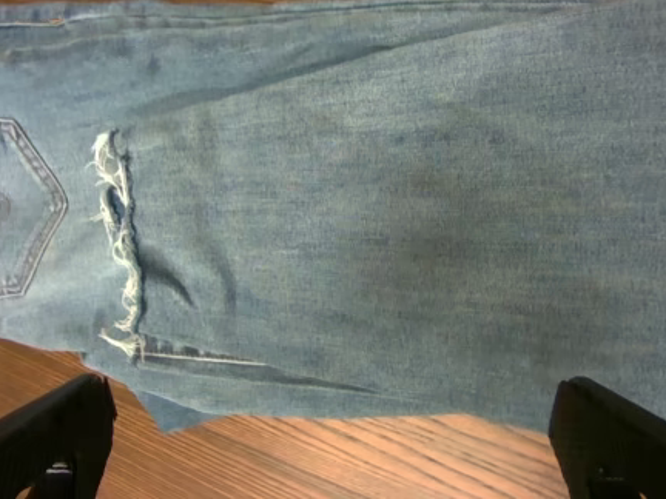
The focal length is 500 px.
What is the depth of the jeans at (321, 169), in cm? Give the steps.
Real size ~ 22.6 cm
Edges: (314, 414), (327, 2)
Size in pixels = sqrt((327 - 314)**2 + (414 - 2)**2) = 412 px
Depth = focal length * real size / size in pixels = 500 * 22.6 / 412 = 27.4 cm
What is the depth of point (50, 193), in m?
0.313
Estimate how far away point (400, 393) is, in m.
0.266
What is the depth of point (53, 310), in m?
0.323
